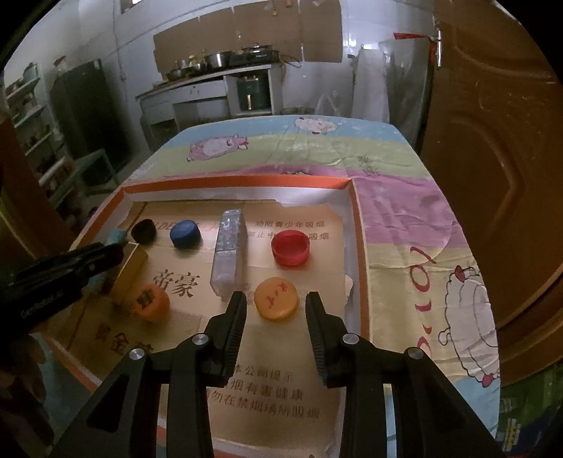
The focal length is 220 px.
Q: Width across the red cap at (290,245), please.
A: 3.0cm
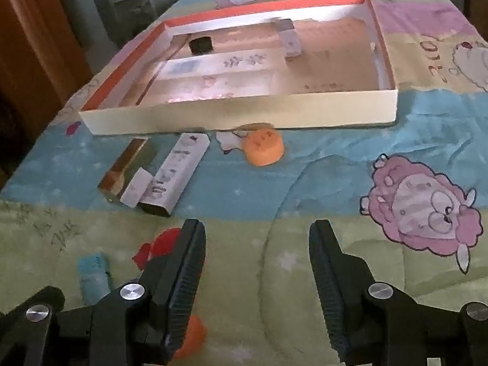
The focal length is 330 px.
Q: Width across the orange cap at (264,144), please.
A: 2.9cm
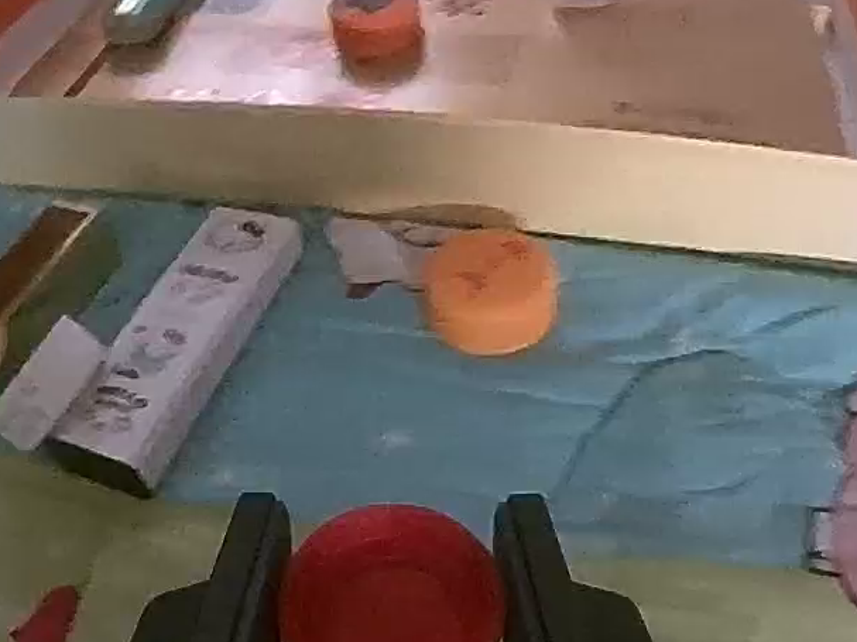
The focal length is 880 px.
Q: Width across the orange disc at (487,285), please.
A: 2.8cm
